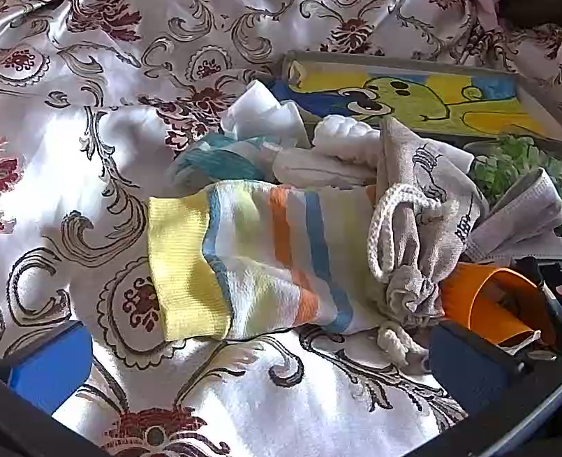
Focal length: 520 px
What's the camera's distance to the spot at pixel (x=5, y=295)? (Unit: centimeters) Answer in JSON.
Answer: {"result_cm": 27.1}
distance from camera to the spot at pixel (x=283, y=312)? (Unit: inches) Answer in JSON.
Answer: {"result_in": 11.4}
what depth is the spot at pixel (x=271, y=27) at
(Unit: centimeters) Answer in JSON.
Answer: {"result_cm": 73.6}
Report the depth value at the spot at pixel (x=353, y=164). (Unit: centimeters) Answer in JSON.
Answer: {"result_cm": 37.9}
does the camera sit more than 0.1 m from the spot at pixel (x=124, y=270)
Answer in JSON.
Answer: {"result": true}
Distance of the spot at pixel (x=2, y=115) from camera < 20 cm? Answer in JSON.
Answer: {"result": false}
